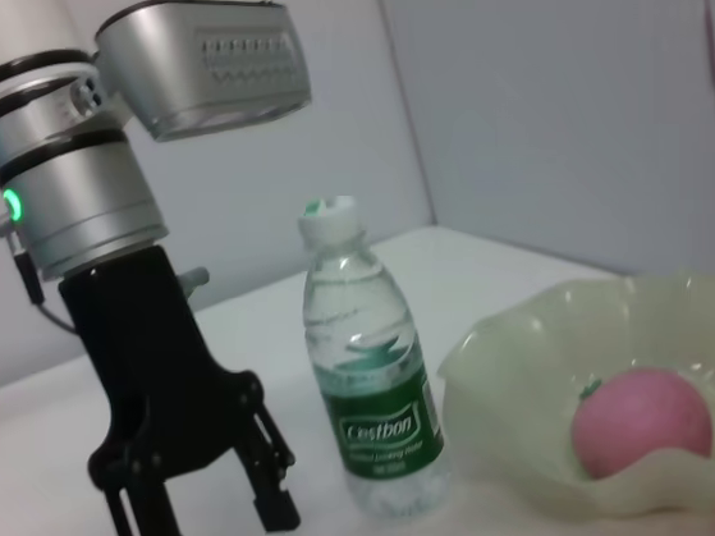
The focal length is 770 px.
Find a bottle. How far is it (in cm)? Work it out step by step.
Position in the image: (371, 386)
Opposite edges: (323, 200), (409, 514)
Size in pixels = √((409 − 323)² + (514 − 200)²) = 326 px
Actual size ≈ 17.5 cm
Depth = focal length × actual size / size in pixels = 770 × 17.5 / 326 = 41.3 cm
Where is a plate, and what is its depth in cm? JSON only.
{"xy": [537, 381], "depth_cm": 48.0}
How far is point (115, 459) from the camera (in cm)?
31.4
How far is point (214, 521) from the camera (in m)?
0.467
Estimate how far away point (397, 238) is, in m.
0.896
